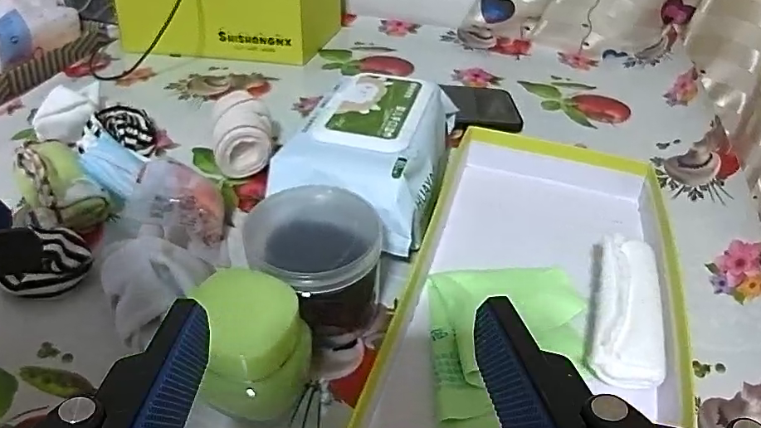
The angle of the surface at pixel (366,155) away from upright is 72°.
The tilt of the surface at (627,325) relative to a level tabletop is 7°.
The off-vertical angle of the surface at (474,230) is 88°.
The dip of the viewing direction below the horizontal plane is 39°.
